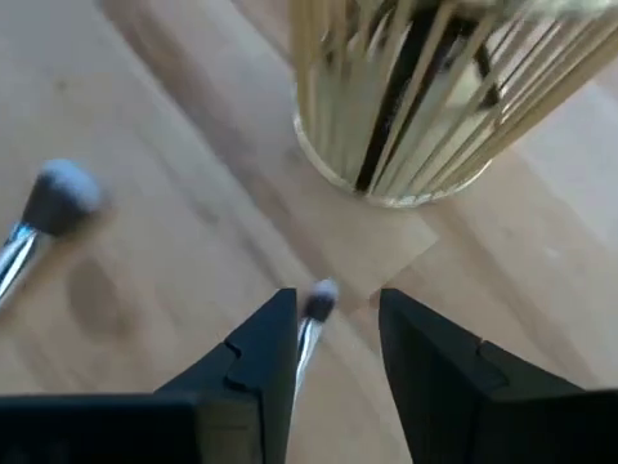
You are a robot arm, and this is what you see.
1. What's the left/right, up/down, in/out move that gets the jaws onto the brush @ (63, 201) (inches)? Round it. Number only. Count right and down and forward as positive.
[-4, -1, 2]
